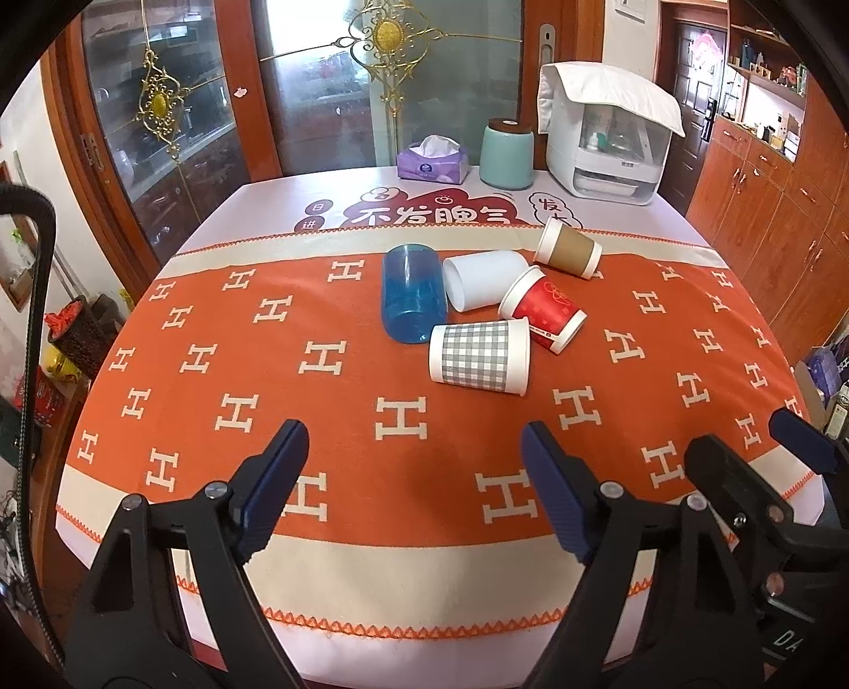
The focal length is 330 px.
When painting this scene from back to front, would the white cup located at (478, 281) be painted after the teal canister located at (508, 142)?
yes
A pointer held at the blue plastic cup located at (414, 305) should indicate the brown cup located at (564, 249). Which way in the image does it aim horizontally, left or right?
right
